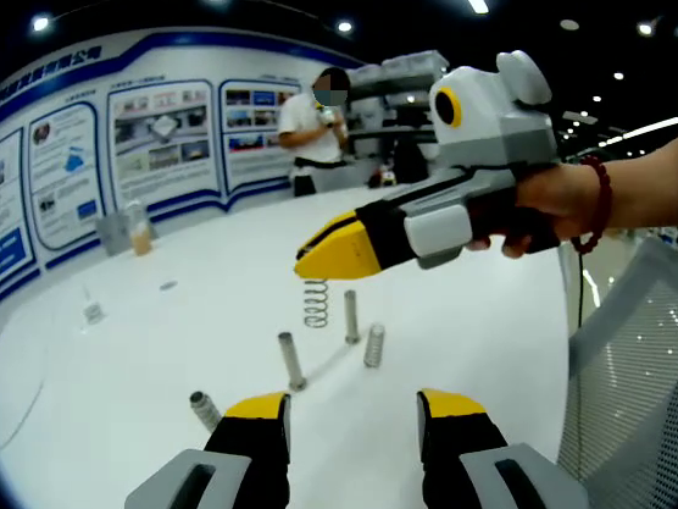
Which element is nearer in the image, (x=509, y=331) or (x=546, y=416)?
(x=546, y=416)

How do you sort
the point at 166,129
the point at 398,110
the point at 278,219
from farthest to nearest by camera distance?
the point at 398,110, the point at 166,129, the point at 278,219

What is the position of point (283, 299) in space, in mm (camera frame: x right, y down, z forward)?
(-79, 63, 357)

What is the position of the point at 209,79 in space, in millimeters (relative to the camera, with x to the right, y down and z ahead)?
(-1162, -1570, 1706)

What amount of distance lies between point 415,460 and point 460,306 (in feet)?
0.71

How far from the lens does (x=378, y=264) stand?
131mm

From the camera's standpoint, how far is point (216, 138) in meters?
1.96

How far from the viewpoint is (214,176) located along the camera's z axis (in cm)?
204.3

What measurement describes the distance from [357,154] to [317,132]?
1609 millimetres

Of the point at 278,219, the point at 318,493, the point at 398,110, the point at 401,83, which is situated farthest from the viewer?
the point at 398,110

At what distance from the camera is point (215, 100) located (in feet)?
5.99

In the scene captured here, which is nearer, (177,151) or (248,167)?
(177,151)

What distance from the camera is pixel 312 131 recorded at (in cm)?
147.9

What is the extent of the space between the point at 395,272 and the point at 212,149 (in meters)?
2.19

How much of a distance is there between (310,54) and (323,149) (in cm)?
191.6

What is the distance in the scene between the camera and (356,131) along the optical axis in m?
2.52

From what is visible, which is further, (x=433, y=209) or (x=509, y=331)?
(x=509, y=331)

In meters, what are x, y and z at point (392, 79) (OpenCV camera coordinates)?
(0.504, -1.754, 2.124)

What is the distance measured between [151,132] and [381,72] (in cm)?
218.9

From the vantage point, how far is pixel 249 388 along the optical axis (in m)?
0.20

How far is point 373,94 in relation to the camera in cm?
268.1

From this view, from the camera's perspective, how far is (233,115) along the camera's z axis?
6.573 ft

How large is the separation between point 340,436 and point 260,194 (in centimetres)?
253.8
